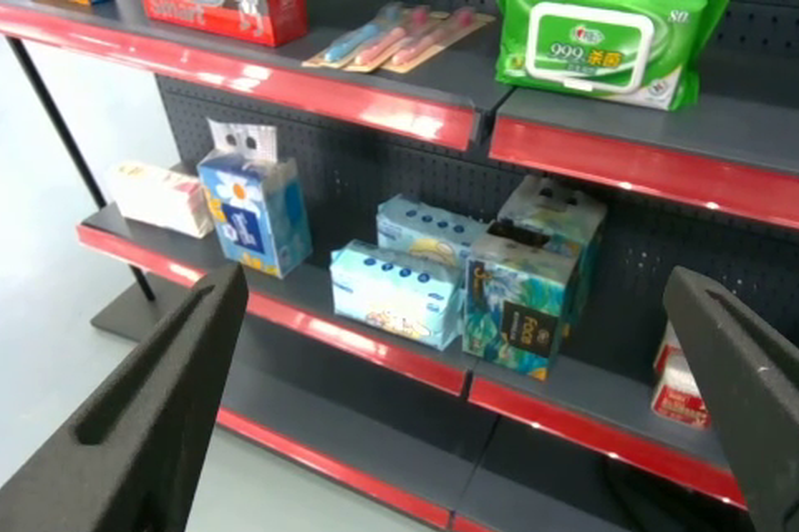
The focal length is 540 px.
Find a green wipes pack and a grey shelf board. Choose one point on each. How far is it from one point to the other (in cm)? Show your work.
Green wipes pack: at (597, 48), depth ≈ 51.4 cm
Grey shelf board: at (781, 116), depth ≈ 52.6 cm
Difference in the image plane ≈ 19.3 cm
Depth difference = 52.6 - 51.4 = 1.2 cm
Distance = sqrt(difference in the image plane^2 + depth difference^2) = sqrt(19.3^2 + 1.2^2) = 19.3 cm
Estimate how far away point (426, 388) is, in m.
1.206
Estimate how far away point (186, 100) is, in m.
1.057
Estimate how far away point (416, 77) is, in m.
0.590
